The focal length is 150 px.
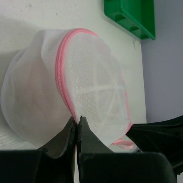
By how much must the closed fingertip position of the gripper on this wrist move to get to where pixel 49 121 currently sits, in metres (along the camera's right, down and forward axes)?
(-0.036, 0.008, 0.014)

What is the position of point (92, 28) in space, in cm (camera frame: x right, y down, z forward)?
(0.3, -16.9, 39.8)

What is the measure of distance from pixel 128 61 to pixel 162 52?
24.0 centimetres

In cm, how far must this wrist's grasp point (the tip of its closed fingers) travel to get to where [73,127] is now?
4.0

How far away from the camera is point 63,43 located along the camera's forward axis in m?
0.14

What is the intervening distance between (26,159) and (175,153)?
0.26 metres

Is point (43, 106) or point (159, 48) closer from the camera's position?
point (43, 106)

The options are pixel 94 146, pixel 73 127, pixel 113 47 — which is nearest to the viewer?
pixel 94 146

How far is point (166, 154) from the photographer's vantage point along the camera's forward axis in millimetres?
239

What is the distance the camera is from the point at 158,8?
699mm

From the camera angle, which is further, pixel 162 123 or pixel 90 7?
pixel 90 7

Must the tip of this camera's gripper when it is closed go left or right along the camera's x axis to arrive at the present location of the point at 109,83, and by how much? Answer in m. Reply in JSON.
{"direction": "right", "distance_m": 0.034}

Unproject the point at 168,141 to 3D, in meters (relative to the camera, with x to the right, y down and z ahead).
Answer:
(0.120, 0.079, 0.232)

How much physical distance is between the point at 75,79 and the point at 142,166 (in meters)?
0.12

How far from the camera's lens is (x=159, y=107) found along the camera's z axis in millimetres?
752

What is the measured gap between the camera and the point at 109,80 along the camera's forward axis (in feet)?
0.60

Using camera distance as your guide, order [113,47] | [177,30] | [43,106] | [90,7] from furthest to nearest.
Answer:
[177,30]
[113,47]
[90,7]
[43,106]

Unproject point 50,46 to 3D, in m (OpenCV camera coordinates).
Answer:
(-0.041, -0.045, 0.146)

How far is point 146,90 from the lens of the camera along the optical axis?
775 millimetres

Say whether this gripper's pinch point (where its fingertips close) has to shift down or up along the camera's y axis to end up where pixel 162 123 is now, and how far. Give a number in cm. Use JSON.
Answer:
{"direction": "down", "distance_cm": 2.8}

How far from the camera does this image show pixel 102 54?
182 mm

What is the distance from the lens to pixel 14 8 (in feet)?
0.75

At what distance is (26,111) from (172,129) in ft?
0.71

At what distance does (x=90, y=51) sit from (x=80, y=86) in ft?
0.15

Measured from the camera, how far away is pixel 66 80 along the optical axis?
131 mm

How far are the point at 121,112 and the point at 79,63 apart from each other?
92 mm
